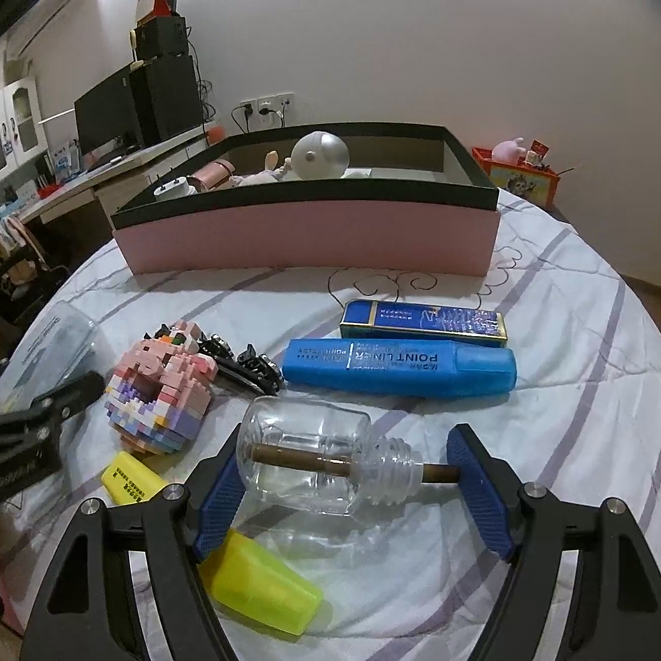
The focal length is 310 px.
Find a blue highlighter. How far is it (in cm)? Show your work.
Location: (415, 368)
Edges: (398, 394), (401, 339)
Span in the image = sqrt((401 - 398)^2 + (394 - 339)^2) = 55 px
Physical span ≈ 2.4 cm
Distance = focal length * physical span / span in the image = 310 * 2.4 / 55 = 13.5 cm
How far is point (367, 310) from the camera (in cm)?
14.9
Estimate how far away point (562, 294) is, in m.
0.168
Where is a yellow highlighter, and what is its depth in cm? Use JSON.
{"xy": [129, 480], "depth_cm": 9.4}
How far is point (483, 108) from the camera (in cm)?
88.5
